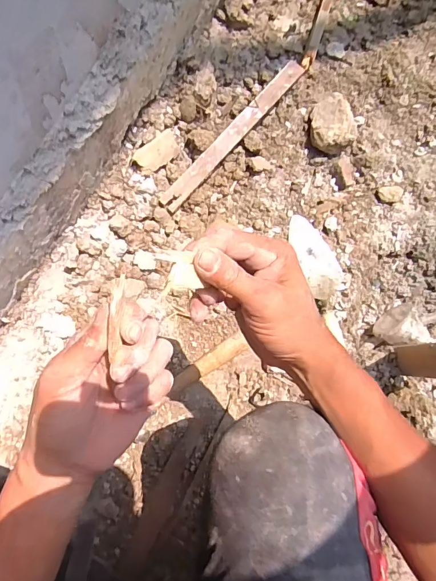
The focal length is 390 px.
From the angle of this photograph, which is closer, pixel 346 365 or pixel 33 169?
pixel 346 365

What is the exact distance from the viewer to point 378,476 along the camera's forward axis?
0.985ft

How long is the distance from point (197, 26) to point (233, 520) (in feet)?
2.323

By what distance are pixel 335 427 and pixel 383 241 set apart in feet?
1.787

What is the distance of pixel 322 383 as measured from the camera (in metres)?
0.305

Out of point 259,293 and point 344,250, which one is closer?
point 259,293

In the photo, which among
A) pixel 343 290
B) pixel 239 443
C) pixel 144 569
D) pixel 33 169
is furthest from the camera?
pixel 343 290

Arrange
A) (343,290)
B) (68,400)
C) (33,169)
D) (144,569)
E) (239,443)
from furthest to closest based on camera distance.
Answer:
1. (343,290)
2. (144,569)
3. (33,169)
4. (239,443)
5. (68,400)

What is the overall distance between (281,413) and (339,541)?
93 millimetres

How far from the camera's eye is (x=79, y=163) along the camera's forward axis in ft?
1.787

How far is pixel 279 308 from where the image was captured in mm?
277

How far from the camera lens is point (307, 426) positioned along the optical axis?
30.7 cm

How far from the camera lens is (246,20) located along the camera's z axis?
2.340 ft

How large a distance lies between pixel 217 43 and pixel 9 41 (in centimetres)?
43.3

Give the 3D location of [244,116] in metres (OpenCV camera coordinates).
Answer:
(0.047, -0.311, 0.701)

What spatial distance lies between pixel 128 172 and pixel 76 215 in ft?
0.366

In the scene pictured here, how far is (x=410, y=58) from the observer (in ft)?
2.541

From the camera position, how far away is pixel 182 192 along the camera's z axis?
667mm

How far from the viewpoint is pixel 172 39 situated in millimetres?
597

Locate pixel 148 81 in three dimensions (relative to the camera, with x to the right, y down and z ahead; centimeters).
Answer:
(-10.6, -31.9, 59.8)

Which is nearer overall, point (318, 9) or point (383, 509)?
point (383, 509)

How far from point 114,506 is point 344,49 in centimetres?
91.0

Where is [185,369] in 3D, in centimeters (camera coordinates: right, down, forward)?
(-5.1, 12.3, 61.1)
